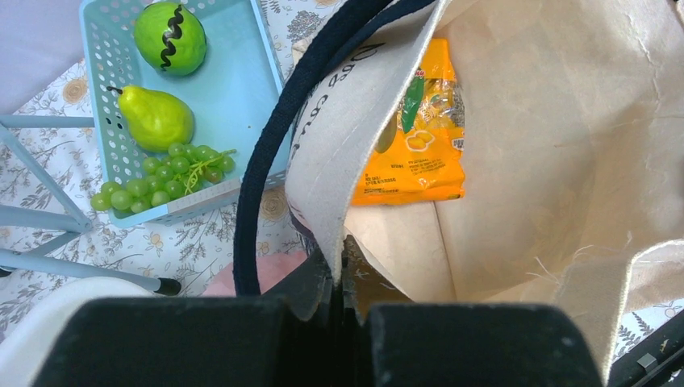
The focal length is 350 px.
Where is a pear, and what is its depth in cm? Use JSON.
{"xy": [157, 114], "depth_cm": 38.0}
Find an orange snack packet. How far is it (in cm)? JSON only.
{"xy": [414, 171], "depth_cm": 33.4}
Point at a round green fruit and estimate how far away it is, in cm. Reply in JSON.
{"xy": [169, 36], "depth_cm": 39.5}
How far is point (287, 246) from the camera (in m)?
0.396
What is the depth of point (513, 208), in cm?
33.2
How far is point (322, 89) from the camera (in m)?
0.126
